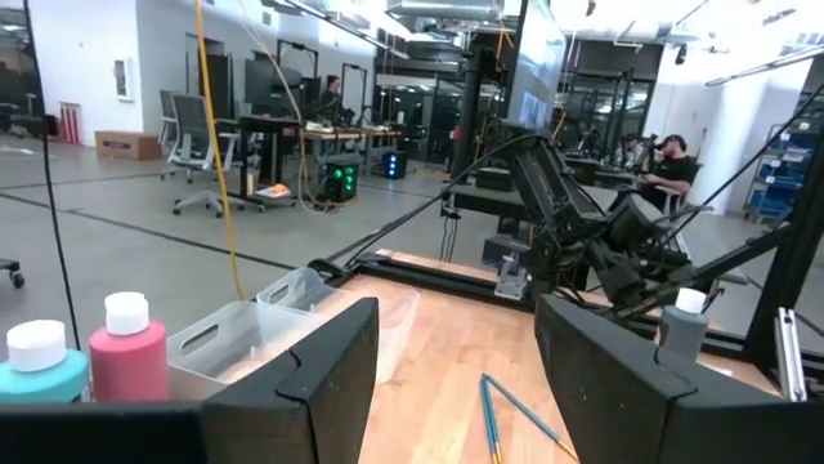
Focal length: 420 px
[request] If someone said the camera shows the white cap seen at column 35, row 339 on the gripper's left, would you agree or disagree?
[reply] agree
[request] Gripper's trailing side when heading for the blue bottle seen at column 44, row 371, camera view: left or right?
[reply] right
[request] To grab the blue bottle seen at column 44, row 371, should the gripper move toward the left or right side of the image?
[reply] left
